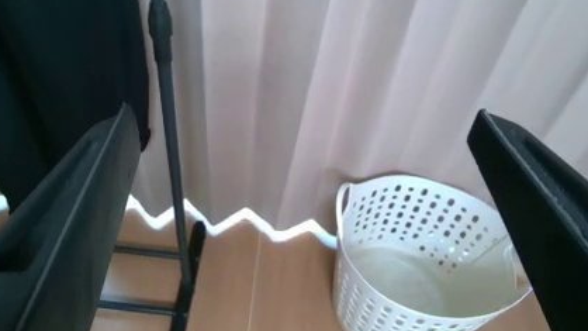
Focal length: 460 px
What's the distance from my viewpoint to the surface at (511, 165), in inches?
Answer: Estimated at 5.1 in.
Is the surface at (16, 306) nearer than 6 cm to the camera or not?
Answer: nope
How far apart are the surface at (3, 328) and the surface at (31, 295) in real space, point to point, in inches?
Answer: About 0.3 in apart.
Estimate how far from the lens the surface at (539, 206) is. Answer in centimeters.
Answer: Its depth is about 11.5 cm.
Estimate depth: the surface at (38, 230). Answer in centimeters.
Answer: 9.7 cm, roughly.
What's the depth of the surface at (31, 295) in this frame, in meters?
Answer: The camera is 0.083 m from the surface at (31, 295).
